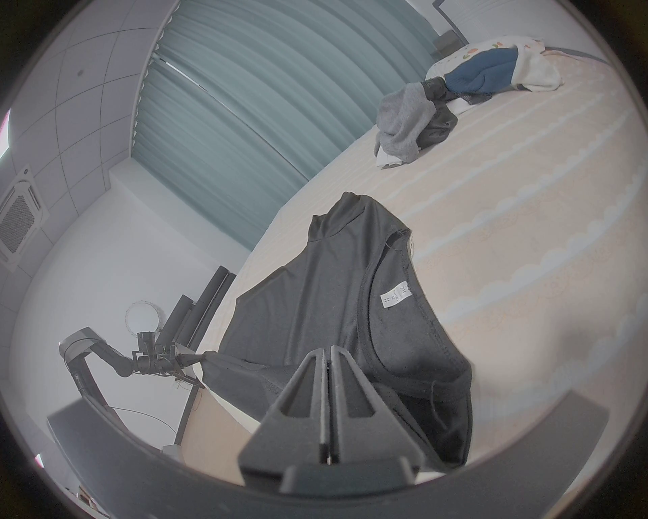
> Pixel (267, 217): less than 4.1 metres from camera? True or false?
True
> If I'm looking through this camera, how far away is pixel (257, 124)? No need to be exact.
Roughly 134 centimetres
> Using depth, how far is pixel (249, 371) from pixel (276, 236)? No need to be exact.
Roughly 69 centimetres
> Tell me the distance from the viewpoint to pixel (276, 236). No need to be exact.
Roughly 87 centimetres
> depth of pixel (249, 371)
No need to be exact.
Roughly 27 centimetres
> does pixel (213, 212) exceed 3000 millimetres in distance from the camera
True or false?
False
